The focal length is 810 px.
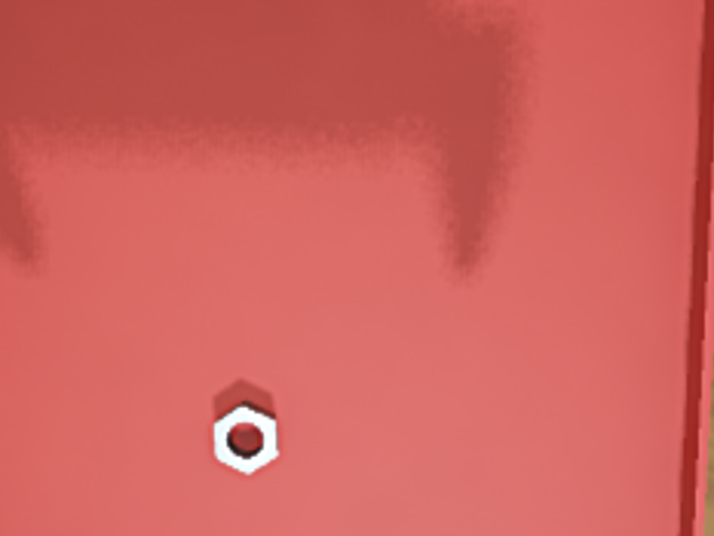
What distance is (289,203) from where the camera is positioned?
215 mm

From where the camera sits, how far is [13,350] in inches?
8.53

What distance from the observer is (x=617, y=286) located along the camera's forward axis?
0.219 meters

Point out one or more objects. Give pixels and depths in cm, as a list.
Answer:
- tray (311, 243): 21.6 cm
- nut (240, 454): 21.4 cm

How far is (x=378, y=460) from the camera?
221 millimetres

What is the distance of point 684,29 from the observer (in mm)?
215

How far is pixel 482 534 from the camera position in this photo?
223mm

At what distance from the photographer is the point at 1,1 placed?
0.211 metres
